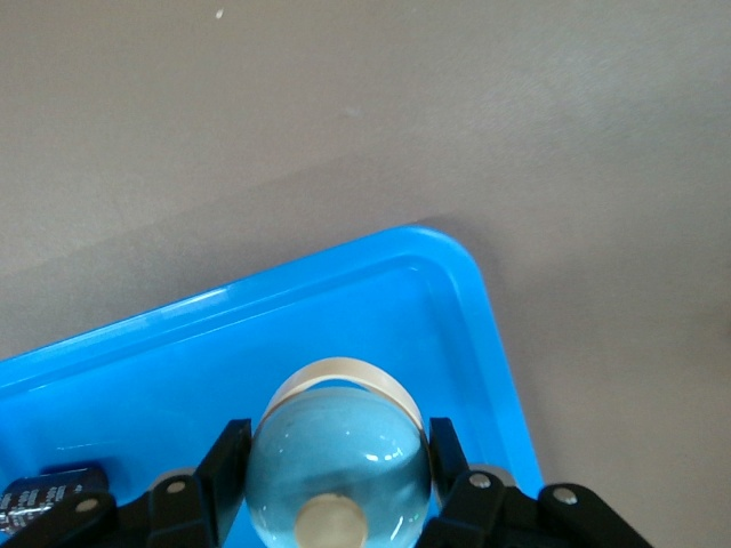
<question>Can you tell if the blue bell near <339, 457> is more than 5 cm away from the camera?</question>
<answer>yes</answer>
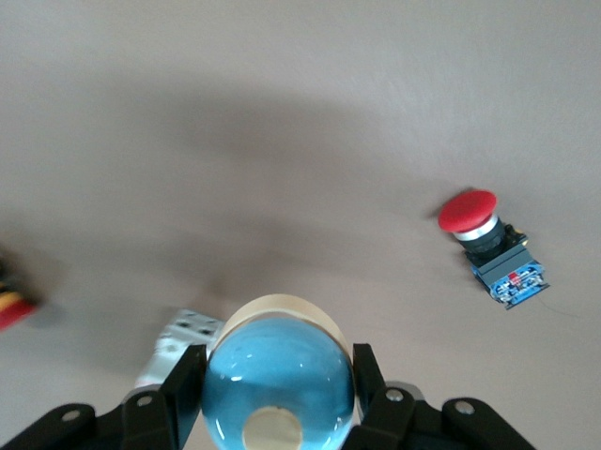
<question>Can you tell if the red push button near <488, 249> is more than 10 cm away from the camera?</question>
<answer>yes</answer>
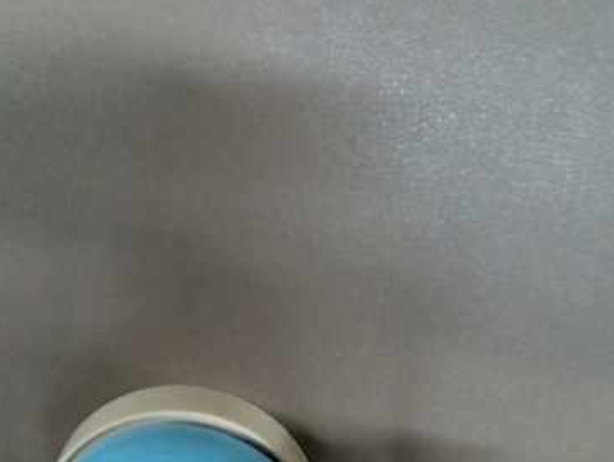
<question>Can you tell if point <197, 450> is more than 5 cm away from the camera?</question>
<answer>yes</answer>
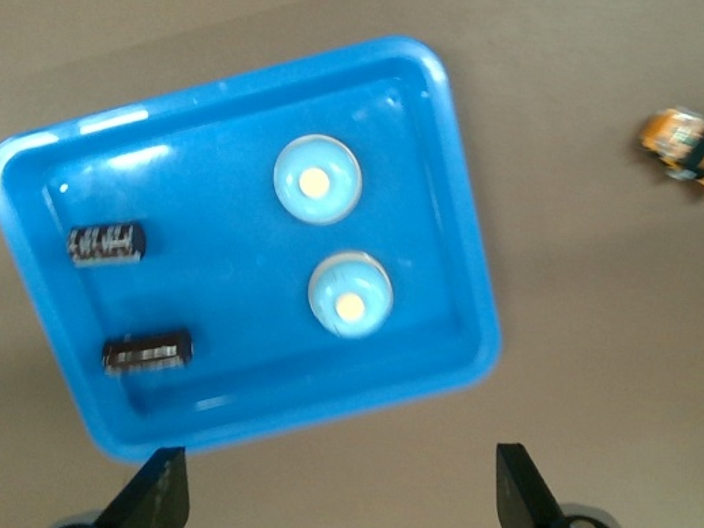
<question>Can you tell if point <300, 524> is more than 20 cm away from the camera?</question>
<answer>yes</answer>
